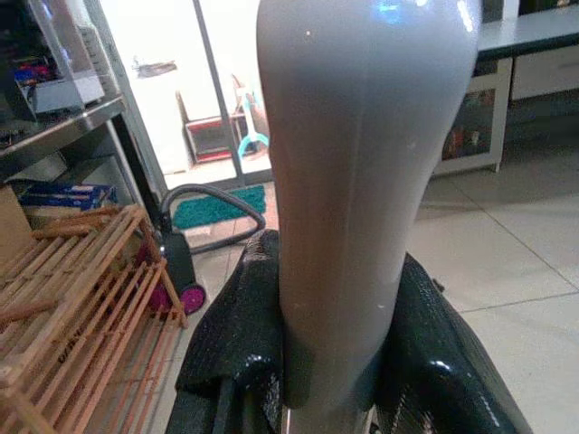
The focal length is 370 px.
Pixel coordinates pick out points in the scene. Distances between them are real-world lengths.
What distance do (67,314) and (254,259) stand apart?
714 mm

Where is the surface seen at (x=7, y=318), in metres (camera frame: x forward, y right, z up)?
(0.618, -0.483, -0.176)

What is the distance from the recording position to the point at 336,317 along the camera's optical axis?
5.7 cm

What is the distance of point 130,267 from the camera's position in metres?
1.025

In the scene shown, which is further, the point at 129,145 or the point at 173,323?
the point at 129,145

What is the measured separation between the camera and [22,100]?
3.322 feet

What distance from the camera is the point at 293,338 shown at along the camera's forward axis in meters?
0.063

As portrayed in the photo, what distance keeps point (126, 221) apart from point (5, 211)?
271 millimetres

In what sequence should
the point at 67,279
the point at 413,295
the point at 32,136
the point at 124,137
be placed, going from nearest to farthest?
the point at 413,295 < the point at 67,279 < the point at 32,136 < the point at 124,137

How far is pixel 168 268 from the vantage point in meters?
1.094

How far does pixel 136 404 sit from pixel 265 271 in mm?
1010

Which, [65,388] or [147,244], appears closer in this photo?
[65,388]

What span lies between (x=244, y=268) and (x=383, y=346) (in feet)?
0.094

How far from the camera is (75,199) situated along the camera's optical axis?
1.083 meters

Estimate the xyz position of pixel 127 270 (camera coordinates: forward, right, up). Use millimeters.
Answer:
(1016, -460, -155)

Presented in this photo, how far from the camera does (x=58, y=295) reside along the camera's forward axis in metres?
0.668

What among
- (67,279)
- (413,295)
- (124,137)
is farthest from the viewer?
(124,137)

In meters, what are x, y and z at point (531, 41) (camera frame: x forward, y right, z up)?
(0.851, 0.549, 0.402)

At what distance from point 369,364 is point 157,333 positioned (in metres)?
1.164

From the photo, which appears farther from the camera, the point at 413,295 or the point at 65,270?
the point at 65,270

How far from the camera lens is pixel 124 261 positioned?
1.067m

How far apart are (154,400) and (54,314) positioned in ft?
1.403

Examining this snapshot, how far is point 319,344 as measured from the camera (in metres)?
0.061
